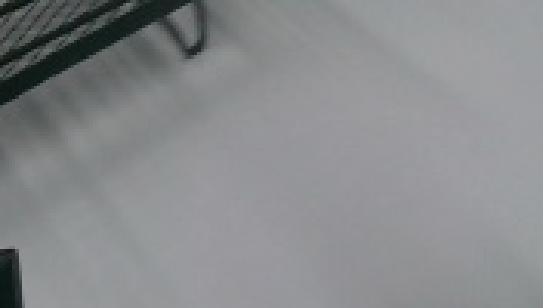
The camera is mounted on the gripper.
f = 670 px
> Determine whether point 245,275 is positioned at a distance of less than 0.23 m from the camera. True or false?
true
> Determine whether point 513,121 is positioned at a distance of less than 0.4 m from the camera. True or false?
true
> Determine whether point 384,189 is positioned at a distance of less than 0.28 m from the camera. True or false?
true
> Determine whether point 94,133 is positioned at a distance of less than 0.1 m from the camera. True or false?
false
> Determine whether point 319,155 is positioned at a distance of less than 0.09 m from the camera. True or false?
false
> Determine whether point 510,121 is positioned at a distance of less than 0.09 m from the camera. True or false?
false
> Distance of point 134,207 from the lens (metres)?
0.195 m
